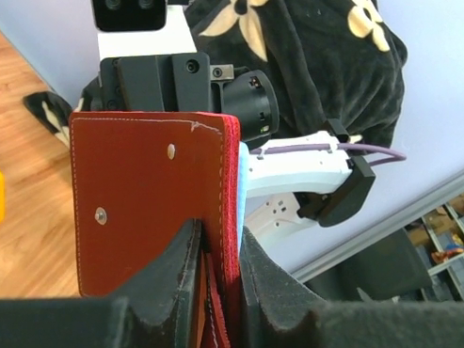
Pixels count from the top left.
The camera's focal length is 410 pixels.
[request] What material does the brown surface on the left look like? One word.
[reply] Wood
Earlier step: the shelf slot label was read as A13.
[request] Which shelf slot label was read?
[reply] The shelf slot label was A13.
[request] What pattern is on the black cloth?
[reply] beige leaf or petal shapes
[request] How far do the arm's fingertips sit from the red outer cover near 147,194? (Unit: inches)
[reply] The distance from the fingertips to the red outer cover near 147,194 is 1.2 in.
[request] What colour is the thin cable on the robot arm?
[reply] The thin cable is purple.
